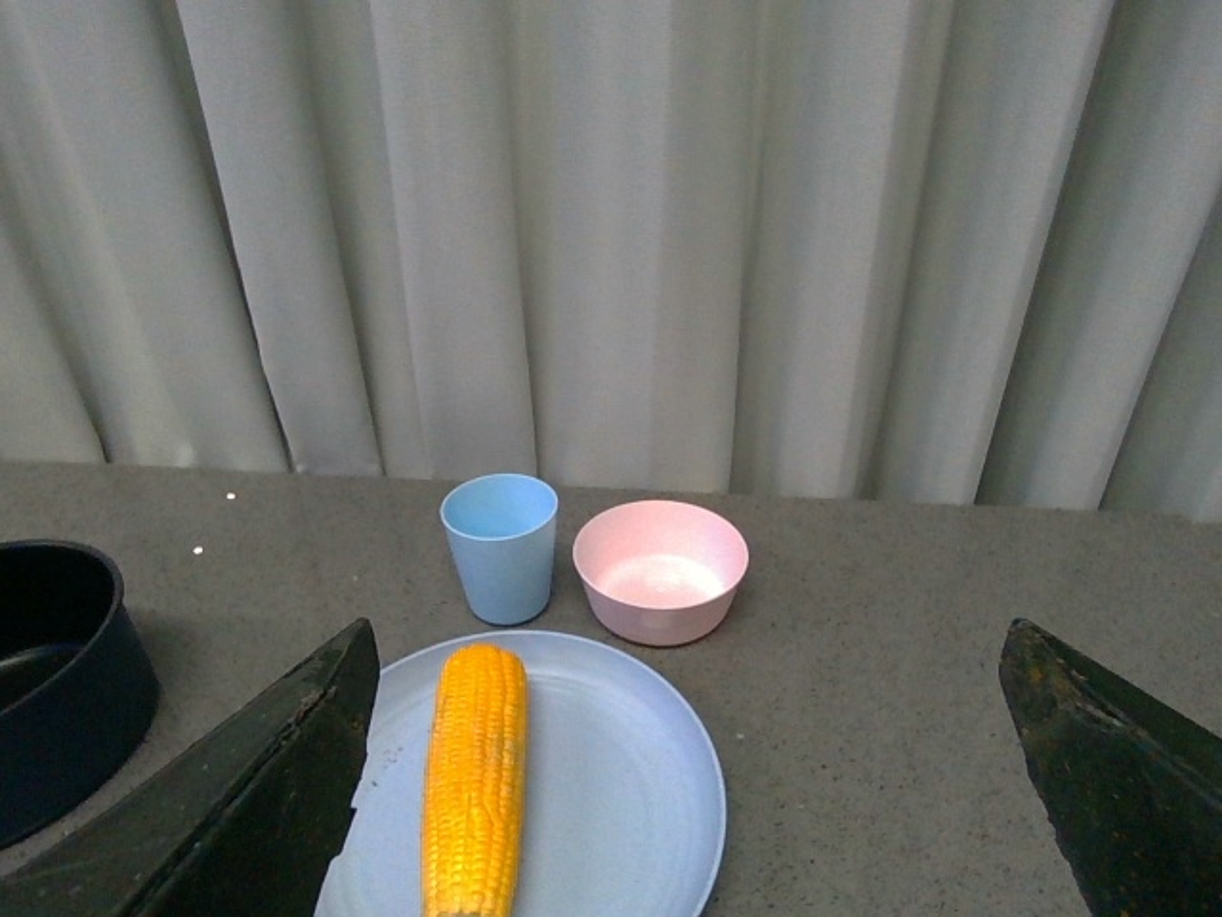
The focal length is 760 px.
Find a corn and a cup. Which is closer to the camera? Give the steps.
Corn: pixel (478, 746), depth ~ 37.7 cm
Cup: pixel (499, 516), depth ~ 54.3 cm
Compare the depths: 37.7 < 54.3
Closer to the camera: corn
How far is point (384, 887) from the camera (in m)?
0.35
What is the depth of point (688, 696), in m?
0.47
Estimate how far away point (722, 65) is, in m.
0.50
